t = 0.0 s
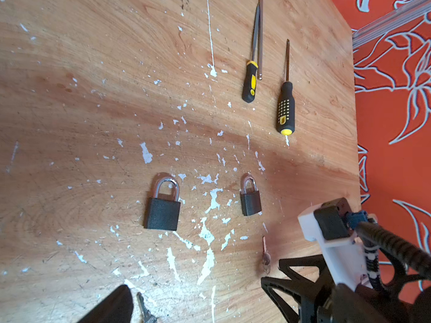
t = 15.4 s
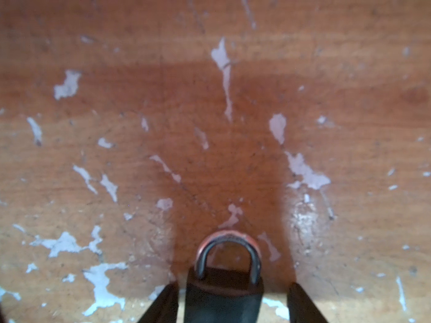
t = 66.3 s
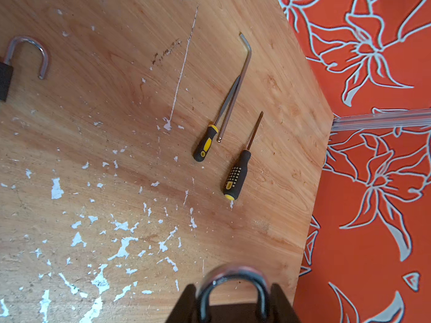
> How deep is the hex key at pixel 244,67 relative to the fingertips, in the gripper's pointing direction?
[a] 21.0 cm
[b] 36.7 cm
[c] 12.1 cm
b
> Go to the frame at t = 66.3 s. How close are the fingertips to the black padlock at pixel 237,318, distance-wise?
2.2 cm
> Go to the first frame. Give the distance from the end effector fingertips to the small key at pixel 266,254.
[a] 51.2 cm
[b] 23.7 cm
b
